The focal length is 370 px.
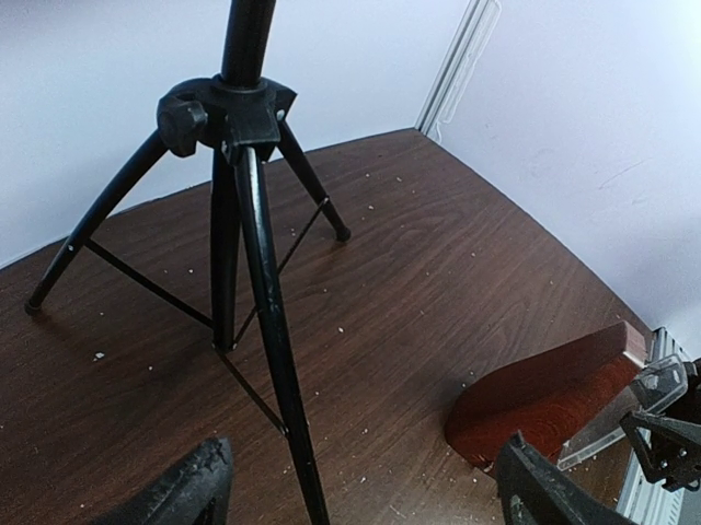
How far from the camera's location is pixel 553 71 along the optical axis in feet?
1.93

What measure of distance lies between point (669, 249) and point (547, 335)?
0.38 metres

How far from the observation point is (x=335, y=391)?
34.5cm

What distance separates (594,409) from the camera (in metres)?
0.23

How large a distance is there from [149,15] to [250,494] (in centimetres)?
46.1

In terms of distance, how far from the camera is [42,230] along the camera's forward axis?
32.2cm

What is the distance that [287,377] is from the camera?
0.578 feet

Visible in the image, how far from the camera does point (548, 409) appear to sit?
25.2 centimetres

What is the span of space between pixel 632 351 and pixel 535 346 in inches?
10.43

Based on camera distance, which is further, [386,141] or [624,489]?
[386,141]

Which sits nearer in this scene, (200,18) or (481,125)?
(200,18)

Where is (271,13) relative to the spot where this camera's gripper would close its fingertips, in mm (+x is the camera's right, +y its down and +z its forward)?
(-38, -161, 31)

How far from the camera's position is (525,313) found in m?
0.50

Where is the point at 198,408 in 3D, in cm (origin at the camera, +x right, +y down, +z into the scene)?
(-14.4, 12.0, 29.1)

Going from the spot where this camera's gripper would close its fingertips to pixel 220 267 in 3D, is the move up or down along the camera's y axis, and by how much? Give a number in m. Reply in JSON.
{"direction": "up", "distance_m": 0.056}

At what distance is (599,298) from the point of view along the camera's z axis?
23.44 inches

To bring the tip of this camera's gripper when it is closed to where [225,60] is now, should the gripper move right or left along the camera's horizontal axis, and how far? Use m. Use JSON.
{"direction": "left", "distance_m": 0.060}

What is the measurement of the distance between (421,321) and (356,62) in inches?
16.64

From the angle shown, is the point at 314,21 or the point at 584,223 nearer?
the point at 314,21

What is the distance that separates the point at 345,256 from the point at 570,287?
1.350ft

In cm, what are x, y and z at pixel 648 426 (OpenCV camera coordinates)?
(22.2, 11.8, 20.8)

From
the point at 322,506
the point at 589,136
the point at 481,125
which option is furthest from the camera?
the point at 481,125

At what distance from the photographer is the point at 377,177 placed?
1.993 ft

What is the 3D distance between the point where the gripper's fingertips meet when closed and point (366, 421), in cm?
25.5

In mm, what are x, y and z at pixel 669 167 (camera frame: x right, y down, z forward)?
(579, -198, 505)

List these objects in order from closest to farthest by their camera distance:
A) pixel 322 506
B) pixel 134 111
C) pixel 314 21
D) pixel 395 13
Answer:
pixel 322 506 → pixel 134 111 → pixel 314 21 → pixel 395 13

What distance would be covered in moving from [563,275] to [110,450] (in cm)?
69.8
